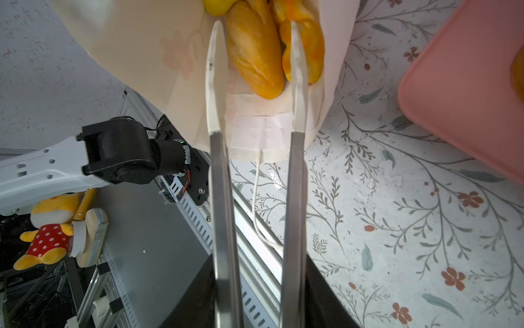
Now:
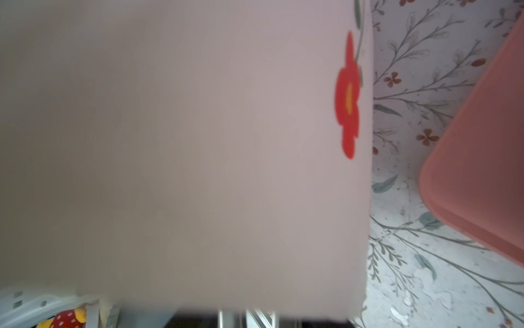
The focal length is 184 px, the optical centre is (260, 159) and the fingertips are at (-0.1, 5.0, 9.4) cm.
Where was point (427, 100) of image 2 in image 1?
[420, 20]
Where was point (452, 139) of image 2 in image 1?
[431, 54]
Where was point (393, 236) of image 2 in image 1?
[369, 137]
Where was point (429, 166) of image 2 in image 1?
[408, 77]
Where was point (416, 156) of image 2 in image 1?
[400, 71]
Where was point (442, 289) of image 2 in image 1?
[397, 174]
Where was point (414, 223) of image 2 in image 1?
[387, 126]
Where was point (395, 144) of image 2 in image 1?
[385, 60]
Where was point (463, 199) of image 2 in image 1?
[428, 103]
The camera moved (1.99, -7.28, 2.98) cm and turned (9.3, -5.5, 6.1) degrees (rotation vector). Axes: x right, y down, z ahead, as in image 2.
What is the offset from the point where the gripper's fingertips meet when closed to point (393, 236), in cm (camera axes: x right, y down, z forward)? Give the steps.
Same point in image 1: (369, 137)
Lens distortion: small, but non-square pixels can throw off triangulation
Depth ≈ 17.5 cm
Right of the camera ≈ 12.7 cm
Down from the camera ≈ 6.8 cm
Offset = (right, down, depth) - fingertips = (12.7, 6.8, 17.5) - (-0.1, 5.0, 9.4) = (12.8, 1.8, 8.1) cm
Between the fingers? no
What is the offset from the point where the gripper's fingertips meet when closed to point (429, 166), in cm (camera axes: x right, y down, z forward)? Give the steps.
Same point in image 1: (408, 77)
Lens distortion: small
With the camera's turn undone = (408, 77) rotated by (-9.3, 5.5, -6.1) degrees = (420, 90)
Parallax in y = 90 - 166 = -76 px
Pixels from centre = 90 - 159 = -69 px
Depth = (focal length × move down - pixels from centre × move ahead) / parallax = (184 × (-7.28) - (-69) × 2.98) / (-76) = (-1339.52 - (-205.62)) / (-76) = -1133.9 / (-76) = 14.9 cm
Right of the camera = (x - centre x) × depth / focal length = (429 - 260) × 14.9 / 184 = 13.7 cm
Down from the camera = (y - centre y) × depth / focal length = (166 - 159) × 14.9 / 184 = 0.6 cm
Offset = (right, down, depth) - fingertips = (13.7, 0.6, 14.9) - (-0.1, 5.0, 9.4) = (13.8, -4.4, 5.5) cm
Between the fingers? no
